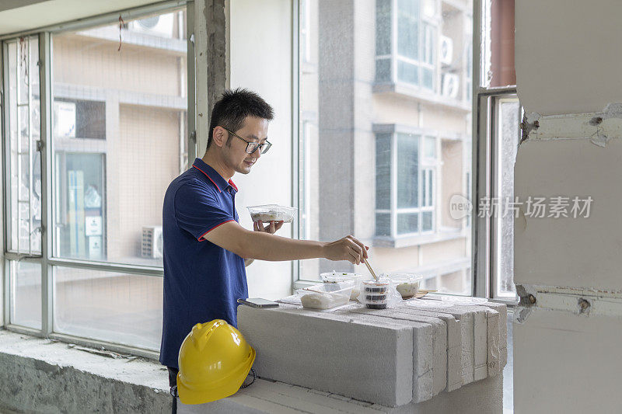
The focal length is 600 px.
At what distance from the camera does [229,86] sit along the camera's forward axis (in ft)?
8.96

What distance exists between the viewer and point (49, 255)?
12.0 feet

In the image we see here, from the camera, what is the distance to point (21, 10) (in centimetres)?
327

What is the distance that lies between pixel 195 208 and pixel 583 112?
45.7 inches

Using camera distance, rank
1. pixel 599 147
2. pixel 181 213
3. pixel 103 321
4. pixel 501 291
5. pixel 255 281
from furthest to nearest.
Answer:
pixel 103 321 → pixel 255 281 → pixel 501 291 → pixel 181 213 → pixel 599 147

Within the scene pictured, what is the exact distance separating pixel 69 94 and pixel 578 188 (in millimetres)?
3048

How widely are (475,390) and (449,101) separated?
125cm

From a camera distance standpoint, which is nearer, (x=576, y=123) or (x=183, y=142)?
(x=576, y=123)

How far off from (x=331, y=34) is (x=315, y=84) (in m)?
0.25

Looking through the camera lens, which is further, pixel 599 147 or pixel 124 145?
pixel 124 145

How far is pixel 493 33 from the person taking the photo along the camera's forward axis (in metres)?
2.37

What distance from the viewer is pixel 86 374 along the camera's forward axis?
3.10m

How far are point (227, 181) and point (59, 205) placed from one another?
6.20 feet

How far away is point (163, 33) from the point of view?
3148 mm

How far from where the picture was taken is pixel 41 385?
3.32 meters

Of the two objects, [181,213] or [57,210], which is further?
[57,210]

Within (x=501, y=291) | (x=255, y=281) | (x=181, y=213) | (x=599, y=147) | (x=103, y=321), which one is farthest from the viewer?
(x=103, y=321)

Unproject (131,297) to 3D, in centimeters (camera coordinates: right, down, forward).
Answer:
(-100, 50, 335)

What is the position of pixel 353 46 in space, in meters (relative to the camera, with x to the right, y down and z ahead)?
(0.20, -0.75, 2.79)

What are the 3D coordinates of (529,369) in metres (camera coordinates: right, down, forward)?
(0.51, 0.38, 1.40)

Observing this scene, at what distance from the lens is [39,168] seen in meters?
3.69

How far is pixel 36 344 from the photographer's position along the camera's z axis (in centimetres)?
358

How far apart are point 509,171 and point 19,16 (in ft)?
9.17
